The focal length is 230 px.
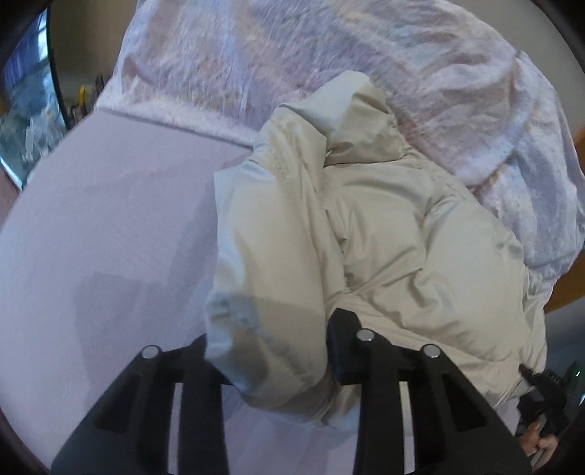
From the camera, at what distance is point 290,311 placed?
78 mm

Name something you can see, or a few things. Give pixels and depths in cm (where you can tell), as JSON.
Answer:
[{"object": "puffy cream-beige quilted jacket", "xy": [384, 238]}, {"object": "crumpled pastel patterned duvet", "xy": [329, 54], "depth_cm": 16.5}, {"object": "pale lilac bed sheet", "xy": [109, 238], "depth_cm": 14.9}]

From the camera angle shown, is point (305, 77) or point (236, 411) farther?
point (305, 77)

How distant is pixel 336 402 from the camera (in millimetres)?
86

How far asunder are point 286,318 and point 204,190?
0.525ft

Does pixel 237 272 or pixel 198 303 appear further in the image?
pixel 198 303

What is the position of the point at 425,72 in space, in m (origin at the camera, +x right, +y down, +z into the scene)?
(0.141, -0.177, 0.156)

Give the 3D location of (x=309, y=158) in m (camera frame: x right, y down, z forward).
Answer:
(0.012, -0.051, 0.135)

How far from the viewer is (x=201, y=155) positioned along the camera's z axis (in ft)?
0.689

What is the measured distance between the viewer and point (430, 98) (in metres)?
0.174

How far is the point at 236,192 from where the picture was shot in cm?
10.1

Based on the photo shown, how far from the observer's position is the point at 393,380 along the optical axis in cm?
5.4

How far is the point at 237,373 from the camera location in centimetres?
6.5

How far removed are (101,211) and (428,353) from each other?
0.254m

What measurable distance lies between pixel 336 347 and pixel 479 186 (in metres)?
0.348

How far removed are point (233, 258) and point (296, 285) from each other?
1.01 inches

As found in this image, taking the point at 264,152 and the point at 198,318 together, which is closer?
the point at 264,152

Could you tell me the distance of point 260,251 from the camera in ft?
0.273
